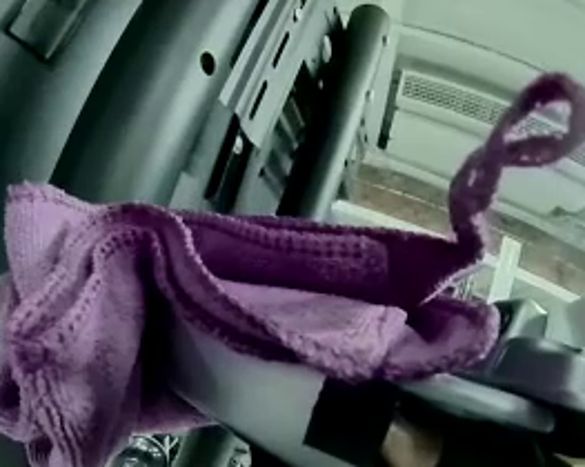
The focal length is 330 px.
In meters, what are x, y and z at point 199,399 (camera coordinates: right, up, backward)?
(-0.027, -0.049, -0.089)

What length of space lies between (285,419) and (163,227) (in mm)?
66

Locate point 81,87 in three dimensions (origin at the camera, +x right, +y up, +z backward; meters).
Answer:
(-0.120, 0.095, -0.177)

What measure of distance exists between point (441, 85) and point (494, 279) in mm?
1092

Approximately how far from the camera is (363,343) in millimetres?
75

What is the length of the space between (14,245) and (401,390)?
114mm

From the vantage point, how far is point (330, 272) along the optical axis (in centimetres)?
9.9

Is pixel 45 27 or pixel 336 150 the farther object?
pixel 336 150

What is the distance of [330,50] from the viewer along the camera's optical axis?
40.5 centimetres

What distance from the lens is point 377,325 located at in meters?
0.083

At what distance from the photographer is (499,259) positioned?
5.701ft

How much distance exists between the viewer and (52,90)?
0.528 feet

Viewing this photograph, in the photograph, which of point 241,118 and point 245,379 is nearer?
point 245,379

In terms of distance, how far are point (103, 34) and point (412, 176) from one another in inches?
105.54

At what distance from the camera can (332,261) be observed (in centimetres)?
9.8

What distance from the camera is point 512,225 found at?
8.184 ft

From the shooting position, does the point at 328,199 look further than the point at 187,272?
Yes
